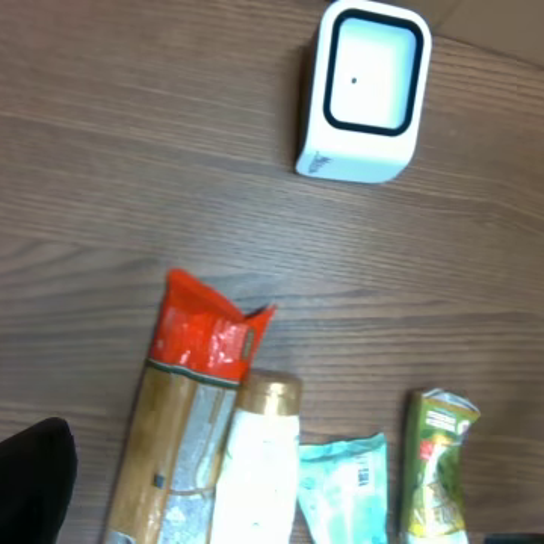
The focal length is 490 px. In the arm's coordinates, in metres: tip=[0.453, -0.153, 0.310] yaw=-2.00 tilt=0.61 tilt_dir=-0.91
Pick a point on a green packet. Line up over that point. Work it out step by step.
Green packet: pixel (442, 414)
Spot straight below the gripper: (207, 348)
Gap right in the image: about 0.191 m
Gap up in the image: about -0.058 m
Image right, in the arm's axes = (cos(yaw), sin(yaw)) = (cos(-2.00), sin(-2.00)) = (-0.416, -0.909)
Image up, in the arm's axes = (-sin(yaw), cos(yaw)) = (0.909, -0.416)
Move = gap right * image right + gap up * image up = 0.191 * (-0.416, -0.909) + (-0.058) * (0.909, -0.416) = (-0.132, -0.149) m
Target = tip + move = (0.453, -0.153) + (-0.132, -0.149) = (0.321, -0.302) m
Distance to move = sqrt((-0.132)^2 + (-0.149)^2) = 0.199 m
Lined up before moving (within 0.02 m)? 0.199 >= 0.02, so no
